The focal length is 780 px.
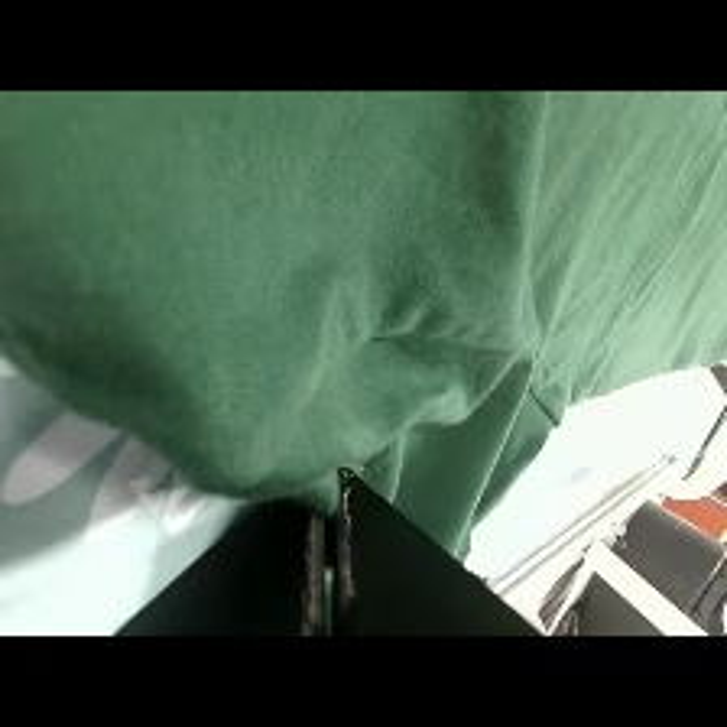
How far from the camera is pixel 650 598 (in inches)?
20.81

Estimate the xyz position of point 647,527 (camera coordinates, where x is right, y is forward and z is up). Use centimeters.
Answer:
(24.8, 62.7, -12.2)

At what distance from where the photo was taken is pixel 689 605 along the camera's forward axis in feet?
1.881

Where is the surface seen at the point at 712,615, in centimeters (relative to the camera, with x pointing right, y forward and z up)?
(27.9, 58.3, -17.9)

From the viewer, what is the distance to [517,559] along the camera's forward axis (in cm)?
45.2

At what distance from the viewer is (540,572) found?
49.5 cm

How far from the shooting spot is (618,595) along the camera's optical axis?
0.561m

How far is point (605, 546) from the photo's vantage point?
0.565m

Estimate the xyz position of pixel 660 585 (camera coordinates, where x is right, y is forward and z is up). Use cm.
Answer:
(24.2, 58.7, -15.8)

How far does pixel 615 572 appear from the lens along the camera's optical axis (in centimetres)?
54.7

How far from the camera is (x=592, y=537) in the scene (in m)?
0.552

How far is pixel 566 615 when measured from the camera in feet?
2.005
